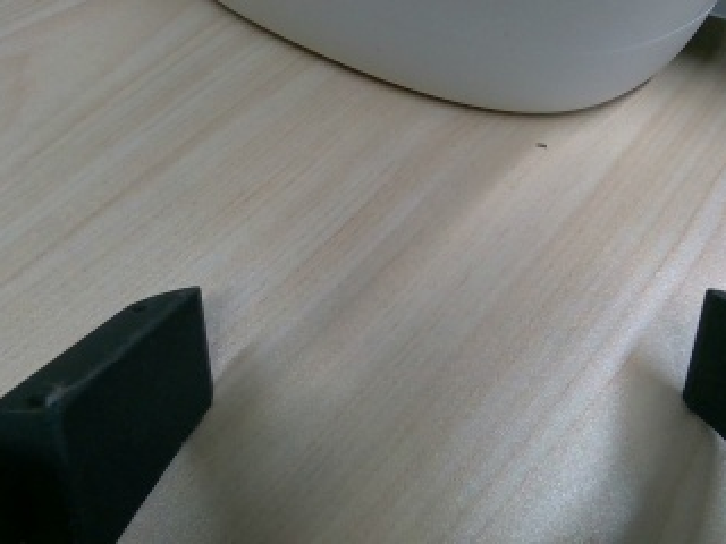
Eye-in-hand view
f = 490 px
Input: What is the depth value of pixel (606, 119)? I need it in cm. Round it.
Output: About 13 cm
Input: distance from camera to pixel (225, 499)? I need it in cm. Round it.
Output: About 9 cm
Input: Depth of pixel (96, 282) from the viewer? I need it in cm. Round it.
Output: About 12 cm
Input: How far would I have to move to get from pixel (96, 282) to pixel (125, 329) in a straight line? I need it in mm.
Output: About 52 mm
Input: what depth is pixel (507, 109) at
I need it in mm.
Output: About 125 mm
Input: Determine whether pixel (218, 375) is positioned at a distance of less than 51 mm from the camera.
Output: No
